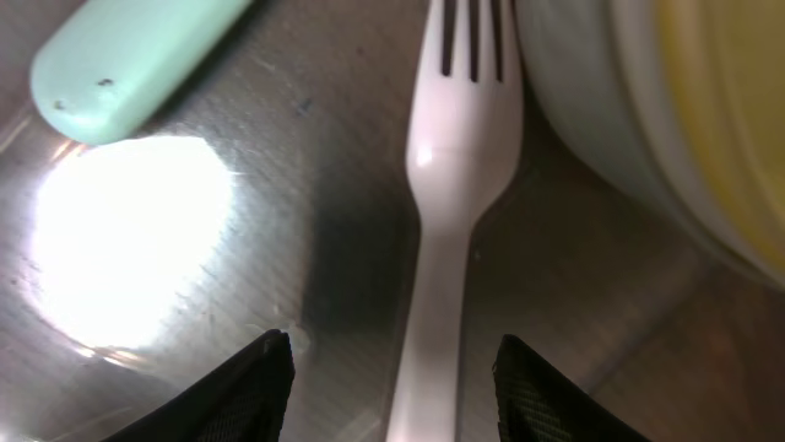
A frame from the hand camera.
* **fingertips to the white fork at (x=467, y=112):** Right: 2 cm, up: 6 cm and forward: 2 cm.
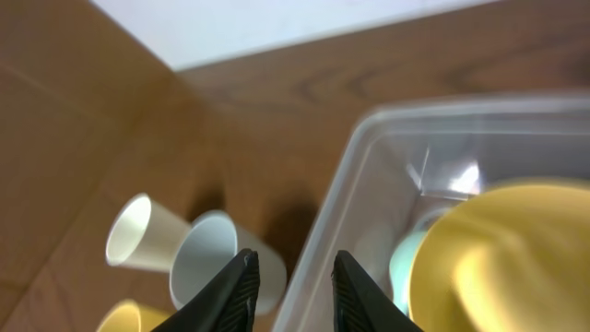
* **fingertips to the yellow bowl at (x=501, y=276):** Right: 11 cm, down: 5 cm and forward: 5 cm.
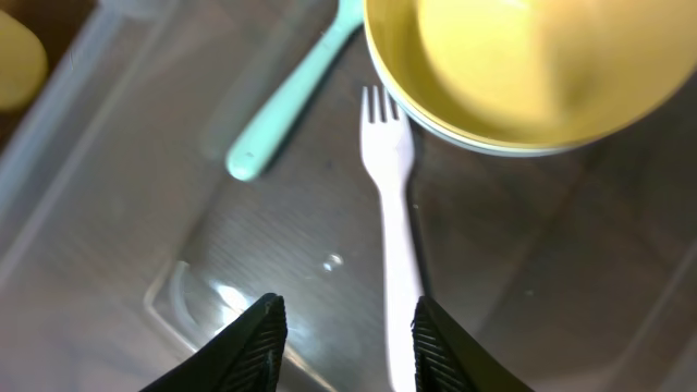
* **fingertips to the yellow bowl at (x=645, y=50):** Right: 11 cm, up: 7 cm and forward: 7 cm.
